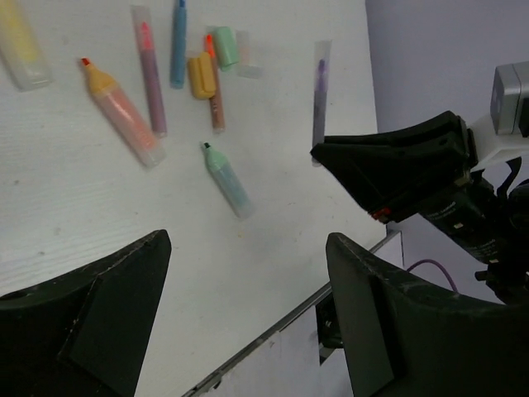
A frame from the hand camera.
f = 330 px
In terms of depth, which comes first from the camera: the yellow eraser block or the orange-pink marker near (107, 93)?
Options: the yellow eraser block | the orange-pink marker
the orange-pink marker
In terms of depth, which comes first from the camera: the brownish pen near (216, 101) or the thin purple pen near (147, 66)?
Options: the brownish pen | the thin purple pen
the thin purple pen
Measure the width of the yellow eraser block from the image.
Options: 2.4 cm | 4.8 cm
2.4 cm
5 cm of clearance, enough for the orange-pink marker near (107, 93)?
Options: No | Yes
Yes
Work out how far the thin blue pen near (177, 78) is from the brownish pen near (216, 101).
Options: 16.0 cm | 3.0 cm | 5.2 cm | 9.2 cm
5.2 cm
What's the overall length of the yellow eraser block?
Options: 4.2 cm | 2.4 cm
4.2 cm
